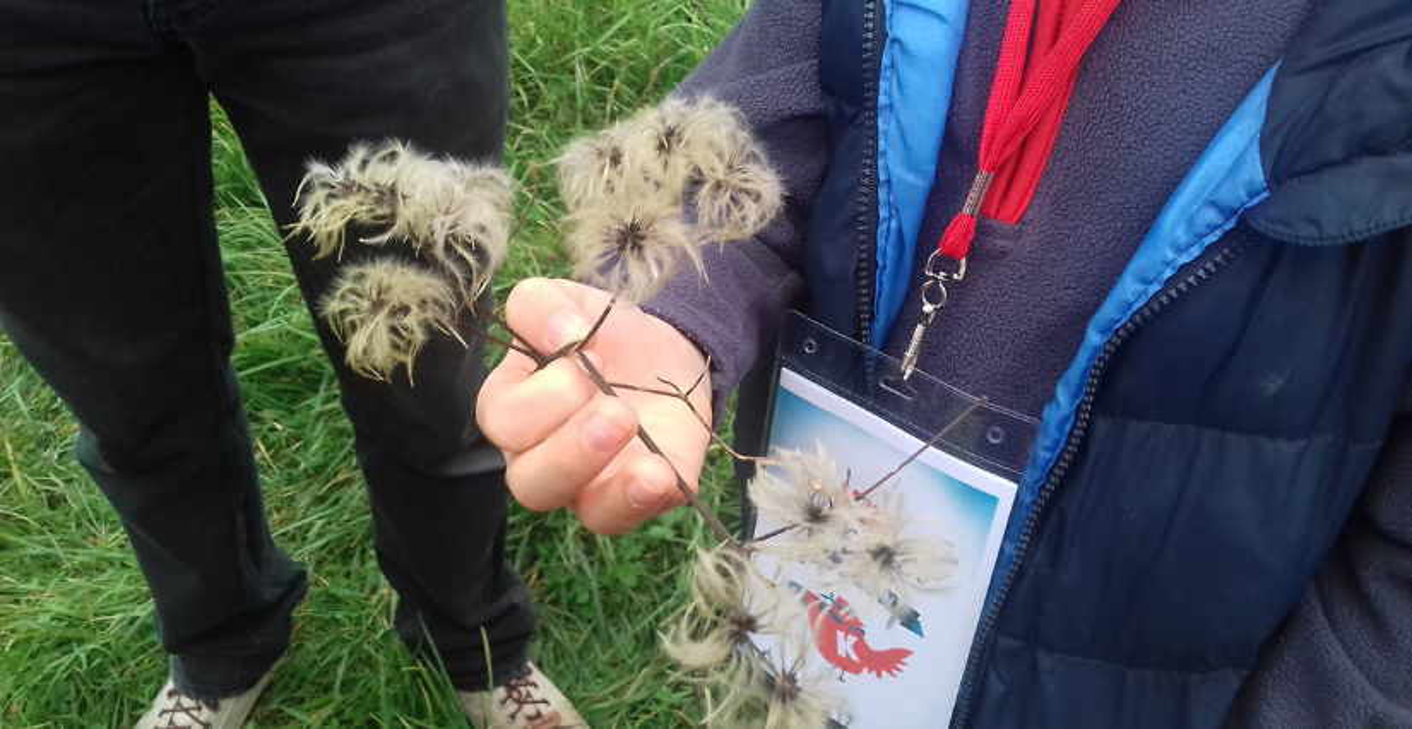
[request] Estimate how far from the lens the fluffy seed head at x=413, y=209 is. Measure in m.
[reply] It's roughly 0.375 m from the lens.
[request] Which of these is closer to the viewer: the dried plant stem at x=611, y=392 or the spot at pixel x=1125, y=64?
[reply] That's the dried plant stem at x=611, y=392.
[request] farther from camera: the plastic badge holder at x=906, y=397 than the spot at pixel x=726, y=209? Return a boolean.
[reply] True
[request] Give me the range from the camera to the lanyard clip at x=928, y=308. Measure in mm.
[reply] That's 496 mm.
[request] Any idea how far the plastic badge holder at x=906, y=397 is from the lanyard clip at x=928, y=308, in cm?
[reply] Approximately 3.6 cm.
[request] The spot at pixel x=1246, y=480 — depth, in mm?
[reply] Looks like 484 mm.
